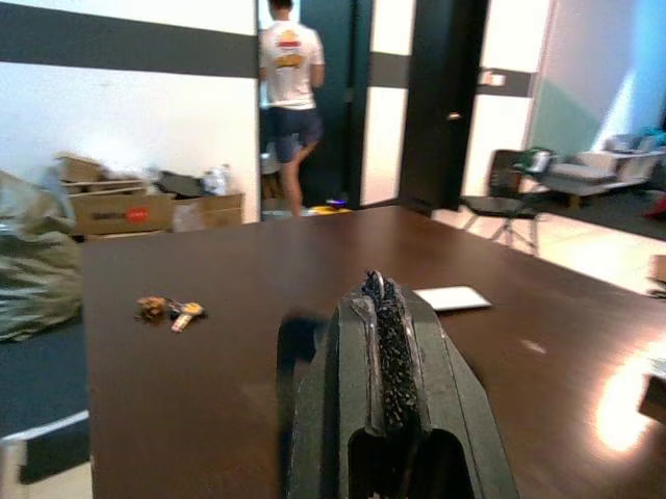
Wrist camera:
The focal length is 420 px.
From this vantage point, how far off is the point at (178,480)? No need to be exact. Approximately 245 millimetres.
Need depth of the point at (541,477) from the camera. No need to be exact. Approximately 269 millimetres.
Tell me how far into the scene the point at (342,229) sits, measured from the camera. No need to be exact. Approximately 786 millimetres.
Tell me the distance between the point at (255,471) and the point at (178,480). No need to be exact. Approximately 45 millimetres.
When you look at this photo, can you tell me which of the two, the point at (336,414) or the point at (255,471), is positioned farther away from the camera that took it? The point at (255,471).
